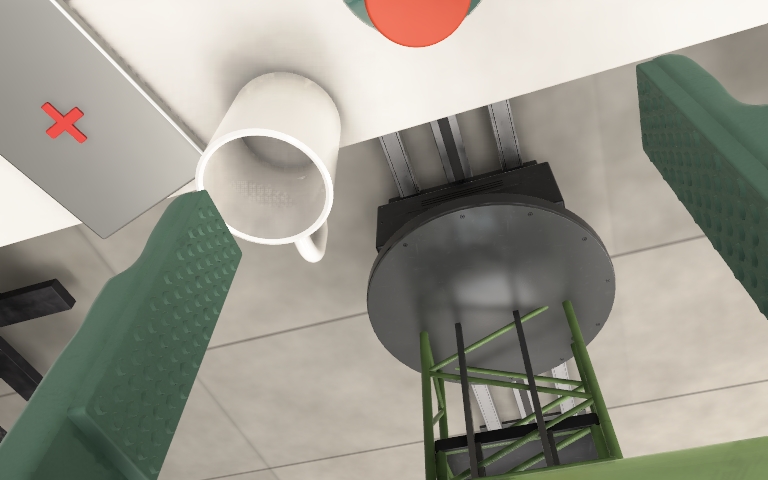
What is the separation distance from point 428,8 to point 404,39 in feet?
0.038

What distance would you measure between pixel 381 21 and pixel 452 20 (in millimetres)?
21

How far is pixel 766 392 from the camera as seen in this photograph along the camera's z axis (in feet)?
5.677

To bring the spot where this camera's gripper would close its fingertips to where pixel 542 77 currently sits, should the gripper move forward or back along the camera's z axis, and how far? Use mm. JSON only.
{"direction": "forward", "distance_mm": 228}

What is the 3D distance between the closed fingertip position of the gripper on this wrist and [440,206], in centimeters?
93.2

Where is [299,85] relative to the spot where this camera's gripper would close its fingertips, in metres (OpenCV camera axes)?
(-0.059, -0.077, 0.213)

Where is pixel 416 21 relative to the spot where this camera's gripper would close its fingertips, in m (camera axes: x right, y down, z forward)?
(0.002, -0.048, 0.032)

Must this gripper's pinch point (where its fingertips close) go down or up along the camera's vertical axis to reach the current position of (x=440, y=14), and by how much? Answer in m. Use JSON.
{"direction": "up", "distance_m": 0.050}

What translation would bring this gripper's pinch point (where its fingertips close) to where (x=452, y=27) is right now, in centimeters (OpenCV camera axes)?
(1.3, -4.7, 3.2)

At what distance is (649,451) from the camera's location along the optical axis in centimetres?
192.1

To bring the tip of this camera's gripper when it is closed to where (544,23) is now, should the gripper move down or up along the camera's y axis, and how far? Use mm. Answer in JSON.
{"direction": "up", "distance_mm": 112}

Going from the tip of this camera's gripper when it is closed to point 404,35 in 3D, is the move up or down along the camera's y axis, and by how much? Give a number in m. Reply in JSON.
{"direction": "up", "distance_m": 0.045}

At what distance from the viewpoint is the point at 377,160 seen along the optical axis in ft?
4.199

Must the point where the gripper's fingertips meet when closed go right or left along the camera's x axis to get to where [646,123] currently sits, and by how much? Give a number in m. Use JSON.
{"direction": "right", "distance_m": 0.049}

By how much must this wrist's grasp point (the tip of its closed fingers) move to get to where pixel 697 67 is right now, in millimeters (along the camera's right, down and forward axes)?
(55, -17, -27)

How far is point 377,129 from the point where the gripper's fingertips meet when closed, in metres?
0.259

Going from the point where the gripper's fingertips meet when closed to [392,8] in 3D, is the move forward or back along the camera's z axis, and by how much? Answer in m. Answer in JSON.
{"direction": "forward", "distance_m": 0.029}

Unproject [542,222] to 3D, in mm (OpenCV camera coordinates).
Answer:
(283, -31, 1054)

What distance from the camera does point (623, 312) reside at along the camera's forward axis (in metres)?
1.544
